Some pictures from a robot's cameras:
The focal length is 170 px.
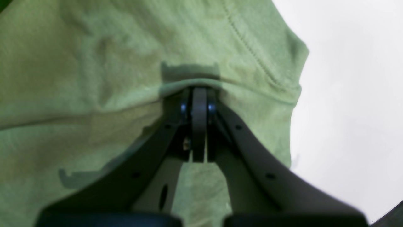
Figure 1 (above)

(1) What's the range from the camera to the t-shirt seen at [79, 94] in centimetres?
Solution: 9.6 cm
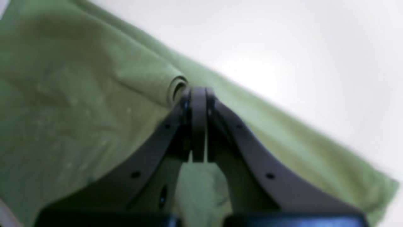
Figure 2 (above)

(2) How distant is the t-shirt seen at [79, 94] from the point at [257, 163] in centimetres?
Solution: 18.5 cm
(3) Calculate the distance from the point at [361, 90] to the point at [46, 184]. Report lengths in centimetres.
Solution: 33.1 cm
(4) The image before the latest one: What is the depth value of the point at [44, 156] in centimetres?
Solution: 10.1 cm
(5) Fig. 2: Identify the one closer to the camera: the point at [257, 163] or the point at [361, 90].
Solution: The point at [257, 163]
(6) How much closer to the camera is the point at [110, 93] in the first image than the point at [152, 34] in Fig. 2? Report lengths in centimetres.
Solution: 7.2 cm
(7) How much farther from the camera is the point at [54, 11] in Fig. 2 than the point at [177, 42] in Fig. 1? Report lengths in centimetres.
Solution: 7.3 cm
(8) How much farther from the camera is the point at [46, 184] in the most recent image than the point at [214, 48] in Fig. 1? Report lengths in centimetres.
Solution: 6.8 cm
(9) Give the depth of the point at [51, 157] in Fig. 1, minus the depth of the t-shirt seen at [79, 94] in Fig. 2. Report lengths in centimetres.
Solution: -7.0 cm
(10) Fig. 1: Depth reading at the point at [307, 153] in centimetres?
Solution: 14.6 cm
